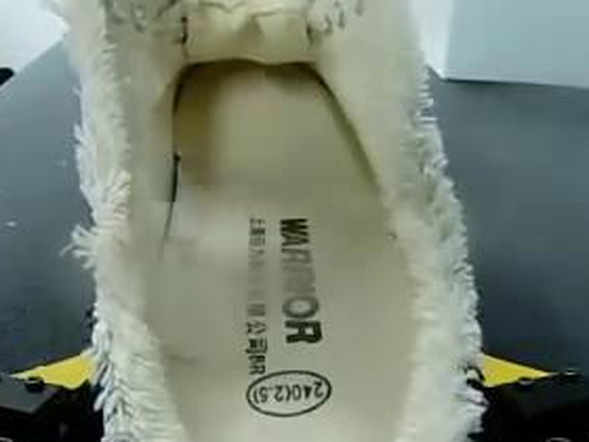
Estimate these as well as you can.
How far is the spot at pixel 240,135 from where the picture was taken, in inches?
6.4 in

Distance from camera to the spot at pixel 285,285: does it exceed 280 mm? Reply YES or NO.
NO

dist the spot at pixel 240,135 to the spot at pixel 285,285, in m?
0.065 m

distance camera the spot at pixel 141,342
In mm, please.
83 mm

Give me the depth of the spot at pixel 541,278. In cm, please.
14.7 cm

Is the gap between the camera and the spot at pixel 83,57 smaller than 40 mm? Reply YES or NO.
NO

